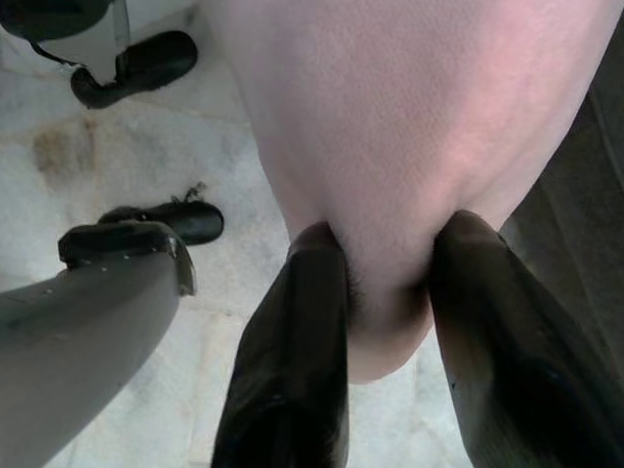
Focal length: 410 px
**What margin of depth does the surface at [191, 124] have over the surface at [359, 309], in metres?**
0.572 m

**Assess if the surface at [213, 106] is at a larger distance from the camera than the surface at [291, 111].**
yep

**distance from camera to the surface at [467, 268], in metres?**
0.066 m

